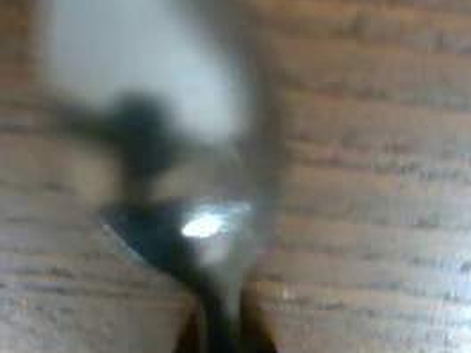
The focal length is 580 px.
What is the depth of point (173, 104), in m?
0.075
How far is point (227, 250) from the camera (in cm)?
8.5
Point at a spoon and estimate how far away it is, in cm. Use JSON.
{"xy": [147, 50], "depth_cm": 7.2}
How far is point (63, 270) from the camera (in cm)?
8.8
